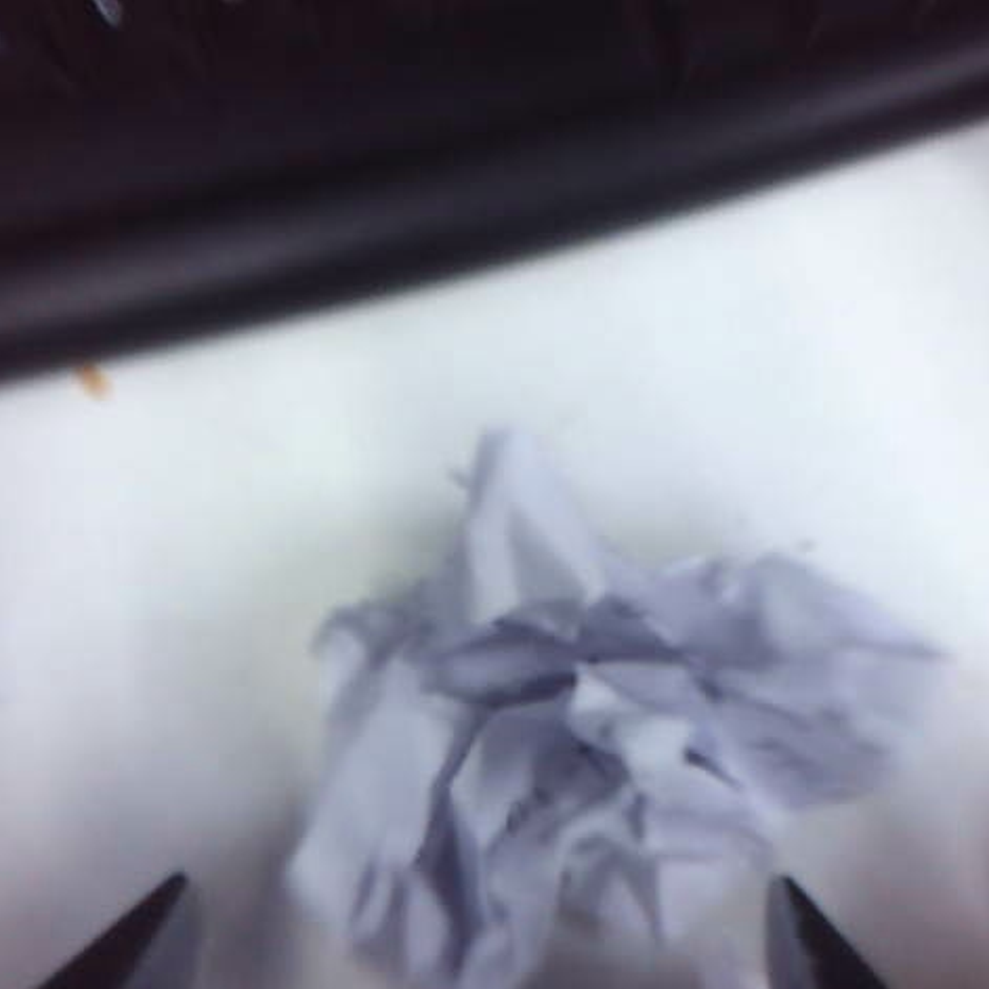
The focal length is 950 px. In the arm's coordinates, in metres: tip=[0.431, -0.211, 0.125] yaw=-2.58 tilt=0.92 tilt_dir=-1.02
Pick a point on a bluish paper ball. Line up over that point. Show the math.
Bluish paper ball: at (597, 767)
Spot straight below the gripper: (488, 891)
Gap right in the picture ~ 0.013 m
Gap up in the picture ~ 0.014 m
Picture right, in the arm's axes = (cos(yaw), sin(yaw)) = (cos(-2.58), sin(-2.58)) = (-0.846, -0.533)
Picture up, in the arm's axes = (-sin(yaw), cos(yaw)) = (0.533, -0.846)
Move = gap right * picture right + gap up * picture up = 0.013 * (-0.846, -0.533) + 0.014 * (0.533, -0.846) = (-0.004, -0.019) m
New position = tip + move = (0.431, -0.211) + (-0.004, -0.019) = (0.427, -0.230) m
Length of the move = sqrt((-0.004)**2 + (-0.019)**2) = 0.019 m
Lined up before the move (within 0.02 m)? 0.019 < 0.02, so yes
